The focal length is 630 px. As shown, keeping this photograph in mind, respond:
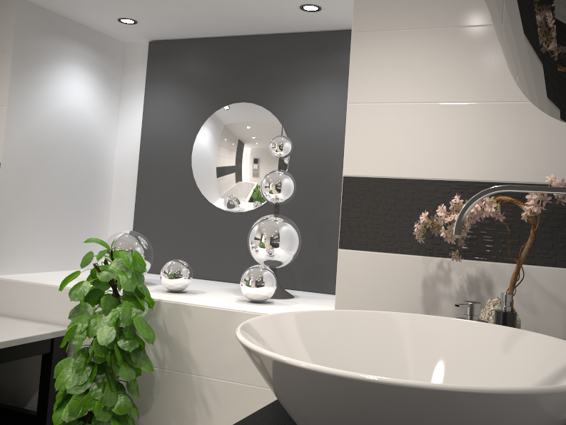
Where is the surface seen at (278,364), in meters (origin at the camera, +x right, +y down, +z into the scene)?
(-0.01, 0.19, 0.82)

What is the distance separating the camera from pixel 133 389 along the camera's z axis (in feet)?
8.39

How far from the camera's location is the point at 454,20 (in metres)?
2.26

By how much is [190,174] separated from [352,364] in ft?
8.59

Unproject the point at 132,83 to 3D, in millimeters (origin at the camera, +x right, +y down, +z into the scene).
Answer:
(-930, -793, 3891)

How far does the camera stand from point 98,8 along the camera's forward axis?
129 inches

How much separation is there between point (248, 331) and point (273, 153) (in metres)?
2.09

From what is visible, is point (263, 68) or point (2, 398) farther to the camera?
point (263, 68)

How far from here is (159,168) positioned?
375 centimetres

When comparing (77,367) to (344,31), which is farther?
(344,31)

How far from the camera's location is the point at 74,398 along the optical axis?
240 cm

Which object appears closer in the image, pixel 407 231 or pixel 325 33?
pixel 407 231

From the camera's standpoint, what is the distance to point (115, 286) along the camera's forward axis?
2.60 meters

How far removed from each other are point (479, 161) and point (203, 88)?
1923mm

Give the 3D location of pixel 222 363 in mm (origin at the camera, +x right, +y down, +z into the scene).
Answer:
(-243, 604, 2606)

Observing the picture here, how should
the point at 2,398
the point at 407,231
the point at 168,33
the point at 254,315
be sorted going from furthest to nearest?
the point at 168,33 → the point at 2,398 → the point at 254,315 → the point at 407,231

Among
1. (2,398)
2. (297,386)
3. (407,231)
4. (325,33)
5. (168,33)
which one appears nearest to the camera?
(297,386)

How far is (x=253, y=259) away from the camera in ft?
11.4

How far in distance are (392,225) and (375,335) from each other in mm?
1137

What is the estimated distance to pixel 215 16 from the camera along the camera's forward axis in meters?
3.24

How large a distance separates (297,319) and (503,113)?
4.44ft

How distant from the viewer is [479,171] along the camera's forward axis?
86.9 inches

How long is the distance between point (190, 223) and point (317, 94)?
1040mm
